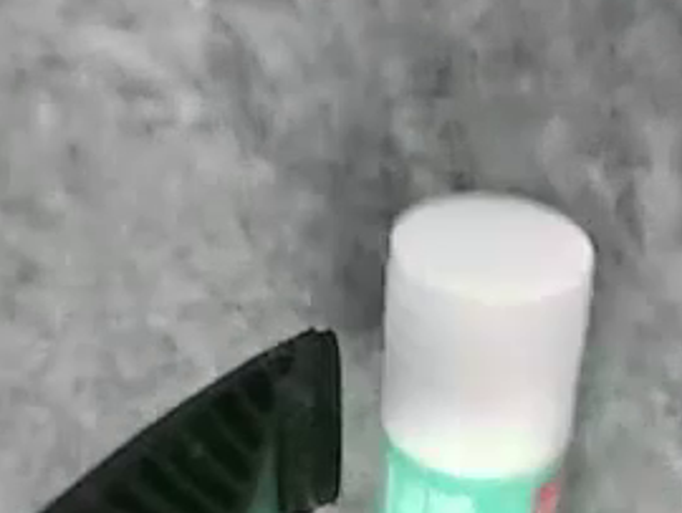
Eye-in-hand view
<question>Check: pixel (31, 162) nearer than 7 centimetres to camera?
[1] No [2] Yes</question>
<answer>1</answer>
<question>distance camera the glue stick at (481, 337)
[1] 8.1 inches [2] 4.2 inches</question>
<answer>2</answer>
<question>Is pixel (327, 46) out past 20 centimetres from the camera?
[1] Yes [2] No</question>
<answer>2</answer>
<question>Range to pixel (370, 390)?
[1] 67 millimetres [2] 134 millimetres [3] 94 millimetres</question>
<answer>2</answer>
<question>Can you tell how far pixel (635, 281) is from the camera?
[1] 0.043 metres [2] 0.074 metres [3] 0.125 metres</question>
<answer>3</answer>
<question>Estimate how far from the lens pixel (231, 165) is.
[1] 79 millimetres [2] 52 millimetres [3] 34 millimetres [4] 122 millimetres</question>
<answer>4</answer>
